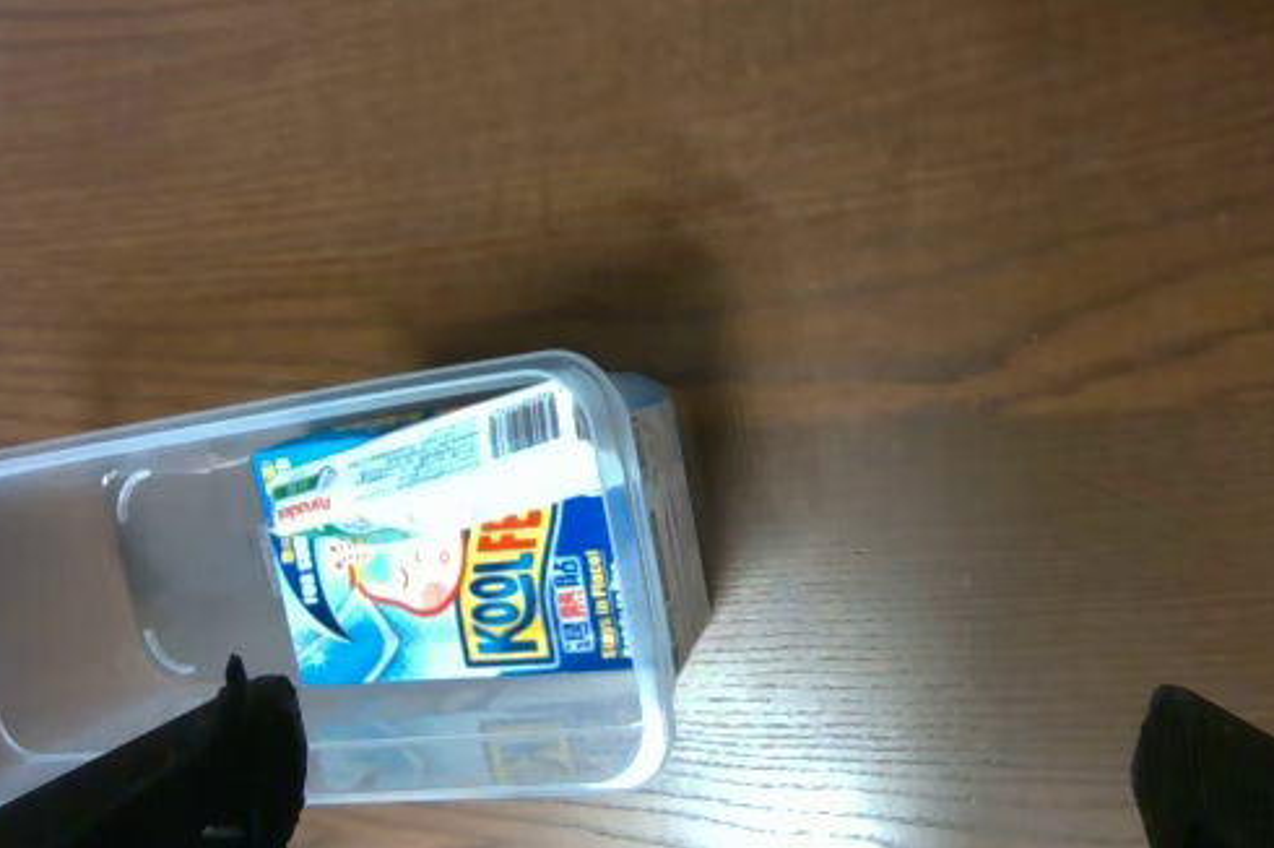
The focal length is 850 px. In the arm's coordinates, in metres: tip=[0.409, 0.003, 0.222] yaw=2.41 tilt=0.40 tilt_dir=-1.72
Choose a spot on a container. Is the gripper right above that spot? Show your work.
Container: at (87, 589)
Going straight down, the gripper lands at: (860, 474)
Offset right in the image ≈ -0.363 m
Offset up in the image ≈ -0.067 m
Image right, in the arm's axes = (cos(yaw), sin(yaw)) = (cos(2.41), sin(2.41)) = (-0.744, 0.668)
Image up, in the arm's axes = (-sin(yaw), cos(yaw)) = (-0.668, -0.744)
Move = offset right × image right + offset up × image up = -0.363 × (-0.744, 0.668) + (-0.067) × (-0.668, -0.744) = (0.315, -0.193) m
Goal = tip + move = (0.409, 0.003) + (0.315, -0.193) = (0.724, -0.190) m
Length of the move = √(0.315² + (-0.193)²) = 0.369 m
Lined up (within 0.02 m)? 0.369 ≥ 0.02, so no
